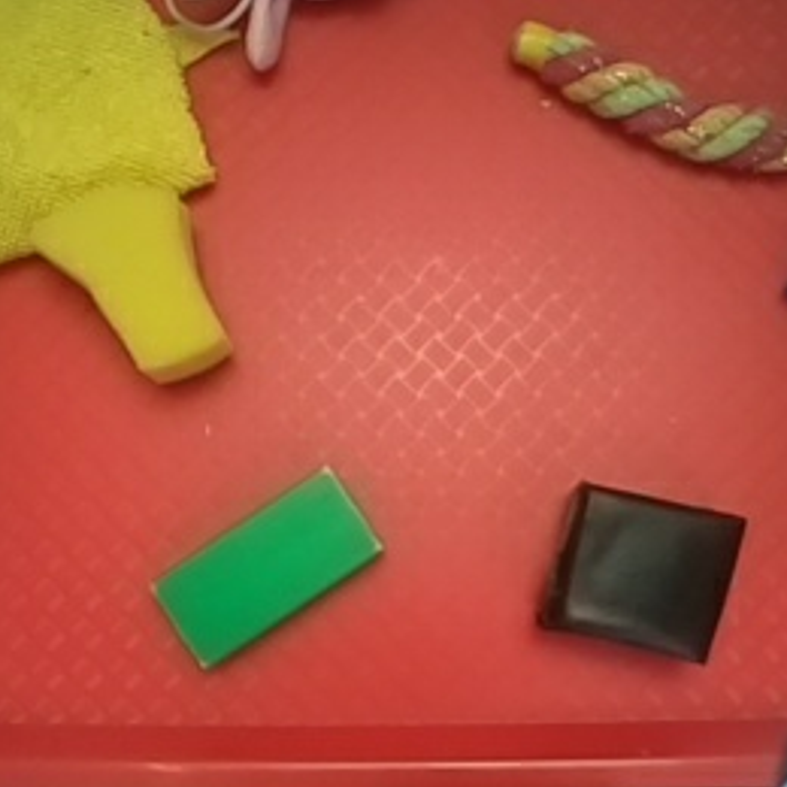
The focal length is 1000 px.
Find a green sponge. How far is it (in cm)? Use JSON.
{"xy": [267, 567], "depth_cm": 27.9}
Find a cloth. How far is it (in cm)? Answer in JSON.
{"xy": [34, 92], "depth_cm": 27.9}
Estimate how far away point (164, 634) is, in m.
0.29
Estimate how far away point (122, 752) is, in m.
0.28
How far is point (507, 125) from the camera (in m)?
0.30
